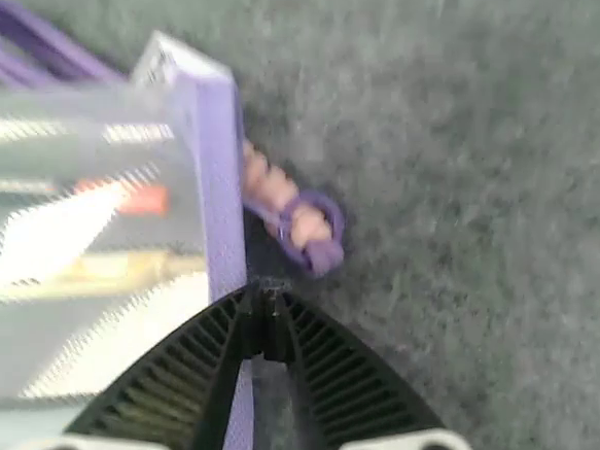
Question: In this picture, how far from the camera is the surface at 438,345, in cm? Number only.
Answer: 15.3

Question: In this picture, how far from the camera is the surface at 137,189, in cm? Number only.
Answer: 14.6

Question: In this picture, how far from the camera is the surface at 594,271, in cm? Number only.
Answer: 16.1

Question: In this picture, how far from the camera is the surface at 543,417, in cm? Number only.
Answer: 15.2

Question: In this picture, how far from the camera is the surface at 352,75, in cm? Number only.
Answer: 16.7

